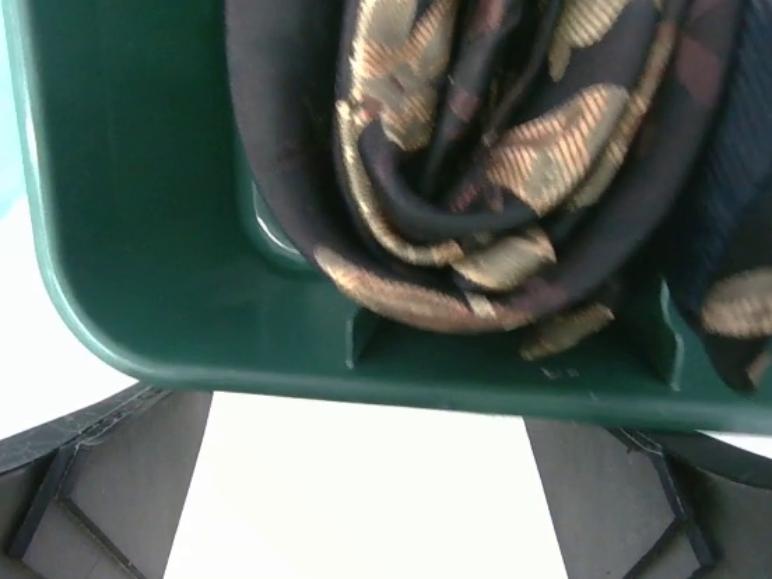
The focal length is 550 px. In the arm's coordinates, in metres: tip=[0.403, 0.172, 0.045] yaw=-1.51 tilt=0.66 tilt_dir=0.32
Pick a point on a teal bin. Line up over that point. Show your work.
Teal bin: at (168, 266)
Spot straight below the gripper: (379, 314)
Gap right in the image: about -0.044 m
Gap up in the image: about 0.026 m
Image right, in the arm's axes = (cos(yaw), sin(yaw)) = (cos(-1.51), sin(-1.51)) = (0.061, -0.998)
Image up, in the arm's axes = (-sin(yaw), cos(yaw)) = (0.998, 0.061)
Move = gap right * image right + gap up * image up = -0.044 * (0.061, -0.998) + 0.026 * (0.998, 0.061) = (0.023, 0.045) m
Target = tip + move = (0.403, 0.172) + (0.023, 0.045) = (0.426, 0.217) m
Length of the move = sqrt(0.023^2 + 0.045^2) = 0.051 m
Lined up before moving (within 0.02 m)? 0.051 >= 0.02, so no
